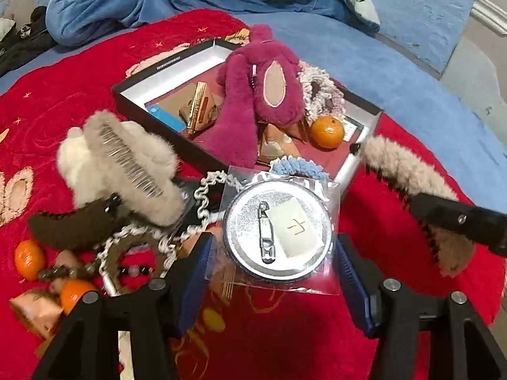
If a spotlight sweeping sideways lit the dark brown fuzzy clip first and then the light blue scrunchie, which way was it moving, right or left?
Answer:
Right.
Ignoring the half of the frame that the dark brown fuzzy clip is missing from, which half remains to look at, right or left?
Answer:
Left.
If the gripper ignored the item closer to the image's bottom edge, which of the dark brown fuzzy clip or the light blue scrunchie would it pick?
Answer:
The light blue scrunchie.
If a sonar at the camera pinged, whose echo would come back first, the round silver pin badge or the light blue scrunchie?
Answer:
The round silver pin badge.
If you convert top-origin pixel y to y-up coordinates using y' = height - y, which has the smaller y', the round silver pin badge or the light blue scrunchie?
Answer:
The round silver pin badge.
